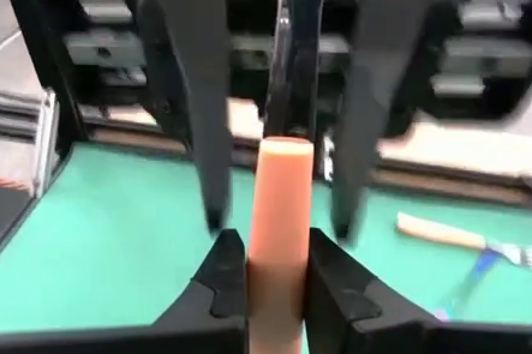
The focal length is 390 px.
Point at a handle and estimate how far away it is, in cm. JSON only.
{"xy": [418, 228], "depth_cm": 52.5}
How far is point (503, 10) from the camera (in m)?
0.141
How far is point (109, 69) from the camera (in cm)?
16.7
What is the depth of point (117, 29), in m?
0.157
